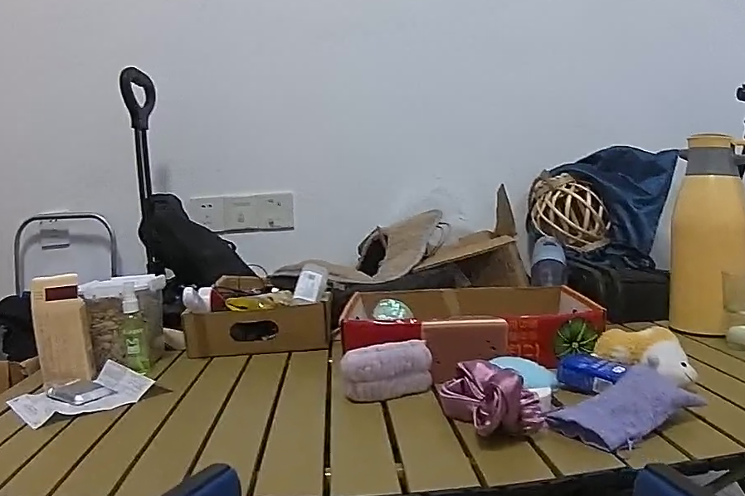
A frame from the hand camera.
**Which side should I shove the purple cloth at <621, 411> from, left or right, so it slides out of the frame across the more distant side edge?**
Right.

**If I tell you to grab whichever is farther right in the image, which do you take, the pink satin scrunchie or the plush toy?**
The plush toy.

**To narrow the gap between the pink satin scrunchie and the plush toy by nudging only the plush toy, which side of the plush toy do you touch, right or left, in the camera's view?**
Right.

